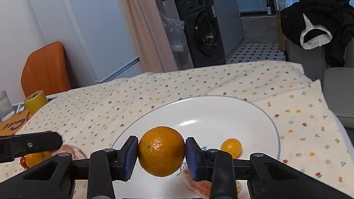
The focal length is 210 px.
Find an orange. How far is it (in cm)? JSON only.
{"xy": [162, 155], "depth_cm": 12.6}
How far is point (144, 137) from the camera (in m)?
0.14
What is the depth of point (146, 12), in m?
1.26
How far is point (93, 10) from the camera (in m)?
1.04
